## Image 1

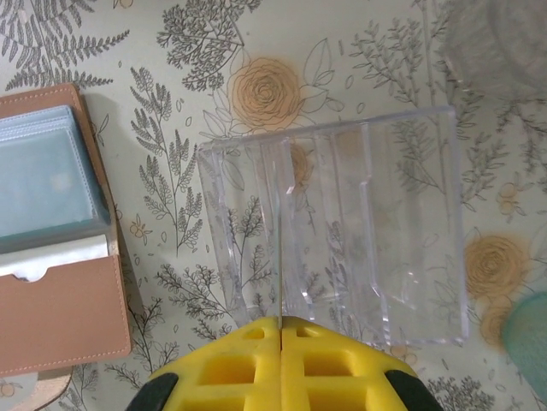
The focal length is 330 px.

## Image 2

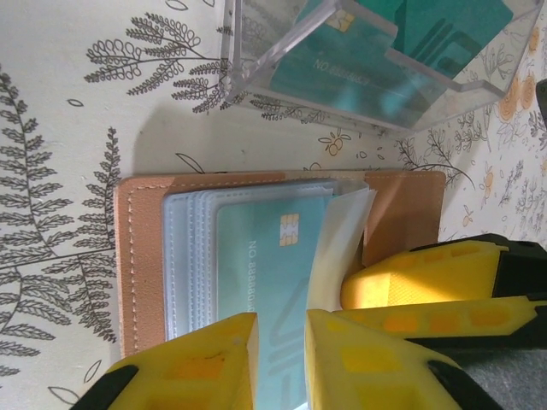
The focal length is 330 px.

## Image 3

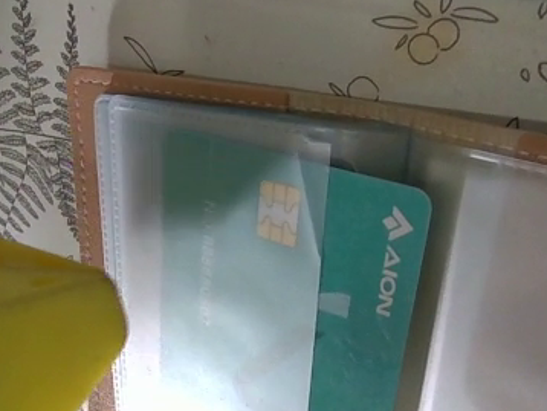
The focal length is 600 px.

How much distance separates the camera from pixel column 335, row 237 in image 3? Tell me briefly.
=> Close to 10.0 cm.
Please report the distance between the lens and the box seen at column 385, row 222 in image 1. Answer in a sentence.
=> The camera is 20.0 cm from the box seen at column 385, row 222 in image 1.
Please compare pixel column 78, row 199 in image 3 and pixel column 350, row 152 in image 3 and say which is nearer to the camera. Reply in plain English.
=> Pixel column 350, row 152 in image 3, by the look of it.
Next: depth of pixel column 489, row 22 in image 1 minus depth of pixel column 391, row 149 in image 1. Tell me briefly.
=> Something like -5.9 cm.
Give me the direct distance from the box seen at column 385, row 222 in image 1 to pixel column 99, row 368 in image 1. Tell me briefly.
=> Straight line: 20.9 cm.
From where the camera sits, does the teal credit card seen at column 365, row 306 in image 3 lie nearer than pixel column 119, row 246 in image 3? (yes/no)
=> Yes.
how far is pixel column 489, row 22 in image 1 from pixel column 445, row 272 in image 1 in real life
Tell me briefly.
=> Roughly 13.8 cm in a straight line.
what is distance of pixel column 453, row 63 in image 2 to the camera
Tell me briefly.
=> Around 13.3 cm.
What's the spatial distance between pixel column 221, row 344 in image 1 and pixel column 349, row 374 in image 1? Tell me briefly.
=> Roughly 2.8 cm in a straight line.
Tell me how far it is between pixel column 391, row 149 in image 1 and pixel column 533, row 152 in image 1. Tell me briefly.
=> It comes to 8.4 cm.
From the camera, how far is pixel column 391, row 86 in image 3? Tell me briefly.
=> It's 10.3 cm away.
